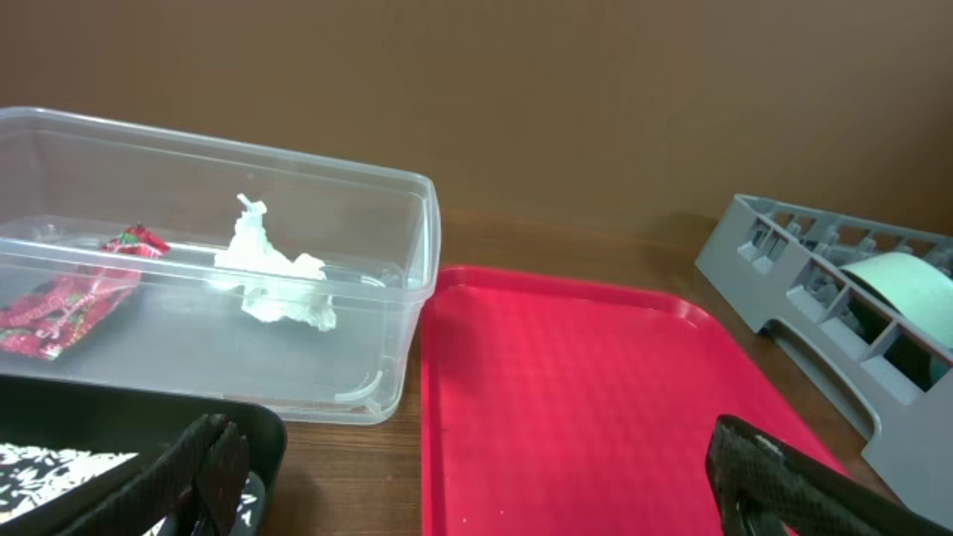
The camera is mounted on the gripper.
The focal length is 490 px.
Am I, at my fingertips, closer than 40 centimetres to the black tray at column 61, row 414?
Yes.
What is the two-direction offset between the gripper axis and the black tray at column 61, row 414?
Left 20.8 centimetres; down 9.9 centimetres.
